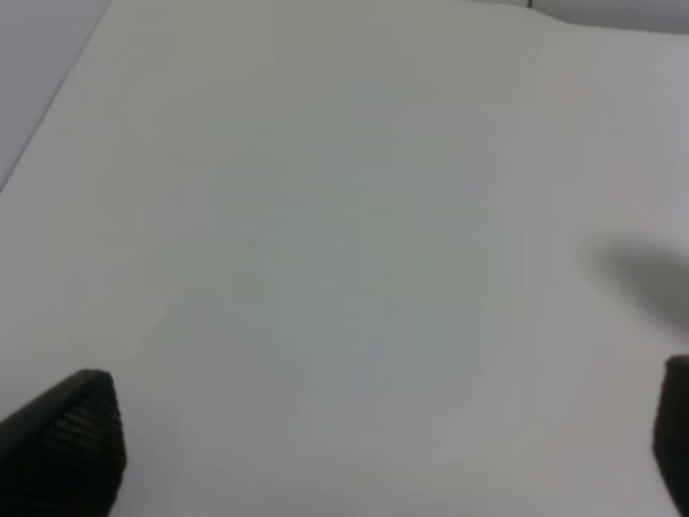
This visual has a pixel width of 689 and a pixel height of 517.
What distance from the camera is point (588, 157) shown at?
504 mm

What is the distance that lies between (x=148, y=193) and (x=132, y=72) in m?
0.154

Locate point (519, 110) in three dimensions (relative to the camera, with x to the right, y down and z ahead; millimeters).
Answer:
(145, -119, 544)

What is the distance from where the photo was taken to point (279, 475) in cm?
32.8

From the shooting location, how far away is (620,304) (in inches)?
16.11

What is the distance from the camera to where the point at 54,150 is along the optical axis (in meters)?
0.491

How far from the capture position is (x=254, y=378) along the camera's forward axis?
36.4 centimetres

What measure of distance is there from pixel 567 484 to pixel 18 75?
0.453 m

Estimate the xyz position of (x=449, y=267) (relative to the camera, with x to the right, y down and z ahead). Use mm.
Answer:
(69, 8, 424)

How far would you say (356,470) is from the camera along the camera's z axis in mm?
331

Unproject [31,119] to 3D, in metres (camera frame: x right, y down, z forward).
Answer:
(-0.237, -0.103, 0.503)

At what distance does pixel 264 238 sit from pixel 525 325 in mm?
176

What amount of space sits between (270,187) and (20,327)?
0.604 ft

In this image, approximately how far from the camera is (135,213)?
44.9 cm

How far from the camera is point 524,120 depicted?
0.535 m

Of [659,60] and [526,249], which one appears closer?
[526,249]

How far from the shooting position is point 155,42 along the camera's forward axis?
59.4 centimetres

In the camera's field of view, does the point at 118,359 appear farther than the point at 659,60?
No

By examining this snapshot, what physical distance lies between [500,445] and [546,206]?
19.2cm

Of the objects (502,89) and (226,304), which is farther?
(502,89)

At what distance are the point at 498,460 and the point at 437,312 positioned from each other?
9.6 centimetres
